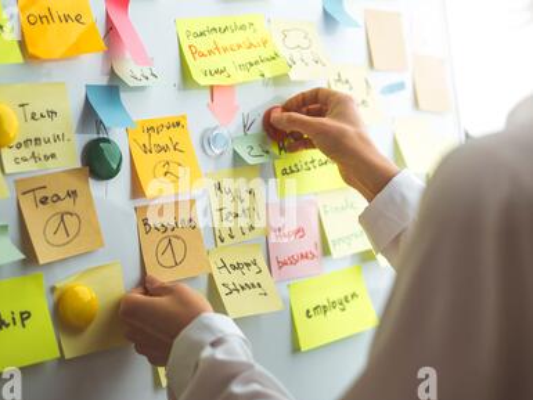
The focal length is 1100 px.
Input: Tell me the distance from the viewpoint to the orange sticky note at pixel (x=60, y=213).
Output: About 997 mm.
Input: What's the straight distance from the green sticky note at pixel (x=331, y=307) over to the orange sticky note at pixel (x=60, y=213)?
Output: Estimated: 360 mm.
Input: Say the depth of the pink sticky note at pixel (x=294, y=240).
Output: Around 1183 mm.
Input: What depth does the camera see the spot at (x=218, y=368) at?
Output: About 916 mm.
